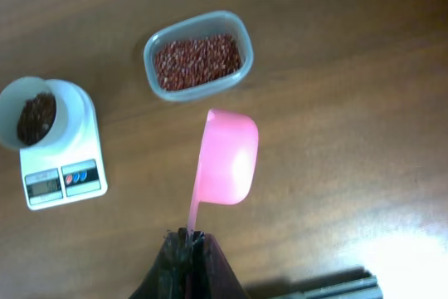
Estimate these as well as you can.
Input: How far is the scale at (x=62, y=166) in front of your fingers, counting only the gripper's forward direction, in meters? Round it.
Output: Something like 0.34m.
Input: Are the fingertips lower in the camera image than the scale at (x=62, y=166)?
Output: Yes.
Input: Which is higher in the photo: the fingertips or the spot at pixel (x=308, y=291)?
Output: The fingertips are higher in the photo.
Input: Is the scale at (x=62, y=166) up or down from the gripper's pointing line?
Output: The gripper should go down.
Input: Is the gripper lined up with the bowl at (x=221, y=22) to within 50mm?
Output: no
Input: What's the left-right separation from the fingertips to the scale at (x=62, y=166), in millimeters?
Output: Just about 237mm left.
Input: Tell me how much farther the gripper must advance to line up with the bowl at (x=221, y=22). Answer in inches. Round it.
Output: Approx. 15in.
